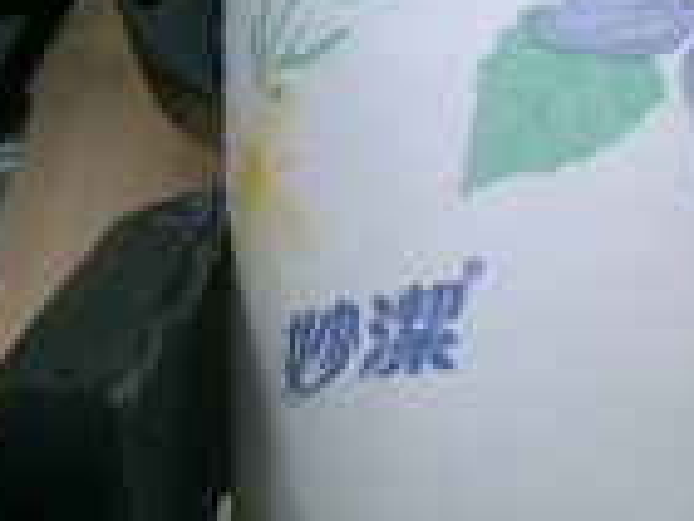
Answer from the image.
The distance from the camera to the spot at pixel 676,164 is 3 in.
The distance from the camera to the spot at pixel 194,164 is 13 in.
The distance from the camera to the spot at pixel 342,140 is 3 in.
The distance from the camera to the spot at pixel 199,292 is 3 in.
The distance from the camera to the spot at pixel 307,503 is 3 in.
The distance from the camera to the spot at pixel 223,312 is 3 in.
